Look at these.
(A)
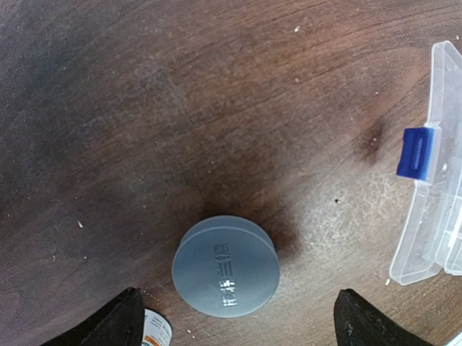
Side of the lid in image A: right.
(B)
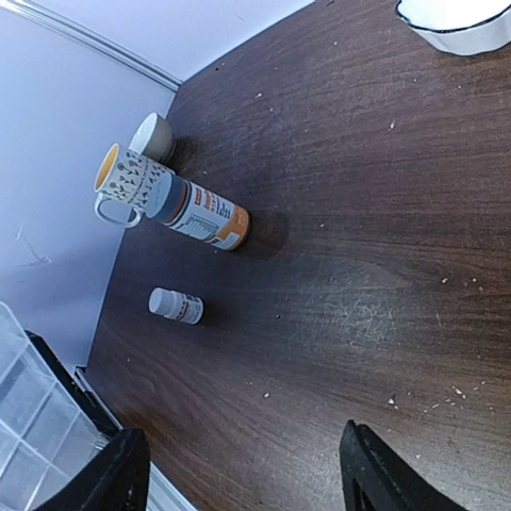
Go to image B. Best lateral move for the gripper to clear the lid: right.
